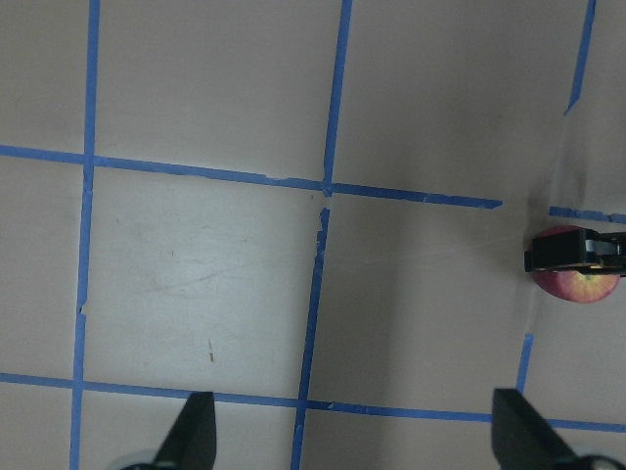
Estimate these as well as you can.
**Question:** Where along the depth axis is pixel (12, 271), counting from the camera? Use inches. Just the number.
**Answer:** 18.2

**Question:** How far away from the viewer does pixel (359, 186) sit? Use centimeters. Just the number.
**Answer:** 46.5

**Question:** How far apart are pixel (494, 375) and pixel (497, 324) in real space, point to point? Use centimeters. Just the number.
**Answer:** 5.9

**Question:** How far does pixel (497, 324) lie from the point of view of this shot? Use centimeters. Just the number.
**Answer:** 49.3

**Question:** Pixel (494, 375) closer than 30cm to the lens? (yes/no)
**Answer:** no

